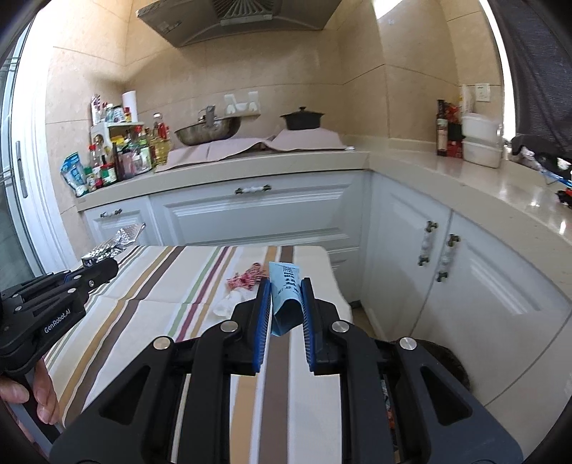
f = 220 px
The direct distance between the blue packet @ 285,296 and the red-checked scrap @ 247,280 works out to 27 centimeters.
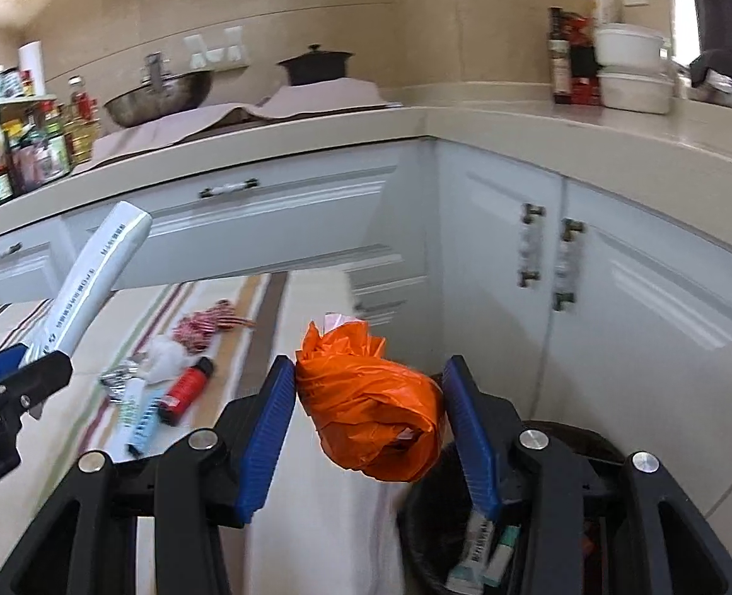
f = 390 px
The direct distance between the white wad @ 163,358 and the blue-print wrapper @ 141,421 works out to 7 centimeters.
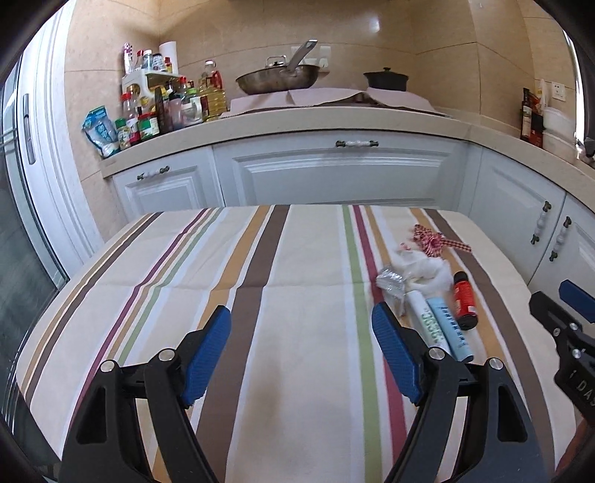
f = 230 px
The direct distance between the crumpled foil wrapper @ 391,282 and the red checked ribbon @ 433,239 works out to 10 centimeters.
